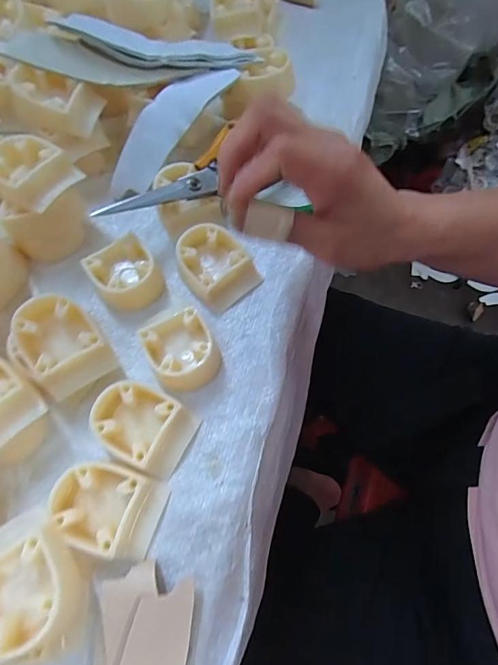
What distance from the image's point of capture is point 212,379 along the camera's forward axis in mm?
276

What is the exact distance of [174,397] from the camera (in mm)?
259

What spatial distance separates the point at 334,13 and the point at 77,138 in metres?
0.320

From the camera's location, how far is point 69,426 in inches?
10.44

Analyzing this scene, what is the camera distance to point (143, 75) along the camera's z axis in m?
0.330

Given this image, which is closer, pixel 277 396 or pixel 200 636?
pixel 200 636

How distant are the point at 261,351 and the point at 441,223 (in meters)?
0.138

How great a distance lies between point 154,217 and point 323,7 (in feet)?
1.045

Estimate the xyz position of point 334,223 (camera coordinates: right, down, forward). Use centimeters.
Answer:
(4.5, -5.7, 21.2)

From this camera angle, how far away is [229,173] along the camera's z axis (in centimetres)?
21.8

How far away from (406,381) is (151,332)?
264 millimetres

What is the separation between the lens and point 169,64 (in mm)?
326

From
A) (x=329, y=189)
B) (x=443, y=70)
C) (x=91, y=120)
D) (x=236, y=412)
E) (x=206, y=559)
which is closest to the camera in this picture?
(x=329, y=189)

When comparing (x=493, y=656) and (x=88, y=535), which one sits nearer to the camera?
(x=88, y=535)

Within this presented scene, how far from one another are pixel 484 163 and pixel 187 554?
1145mm

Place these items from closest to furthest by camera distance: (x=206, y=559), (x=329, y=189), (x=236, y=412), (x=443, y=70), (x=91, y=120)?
(x=329, y=189) → (x=206, y=559) → (x=236, y=412) → (x=91, y=120) → (x=443, y=70)

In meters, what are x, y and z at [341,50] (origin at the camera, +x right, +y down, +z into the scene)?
(0.105, -0.317, 0.462)

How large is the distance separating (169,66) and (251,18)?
4.73 inches

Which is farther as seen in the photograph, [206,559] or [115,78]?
[115,78]

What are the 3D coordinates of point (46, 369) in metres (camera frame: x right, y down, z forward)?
(-0.123, 0.023, 0.247)

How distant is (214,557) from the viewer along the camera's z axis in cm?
23.2

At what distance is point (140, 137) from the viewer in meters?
0.326

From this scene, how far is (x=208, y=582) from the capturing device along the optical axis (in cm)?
22.7
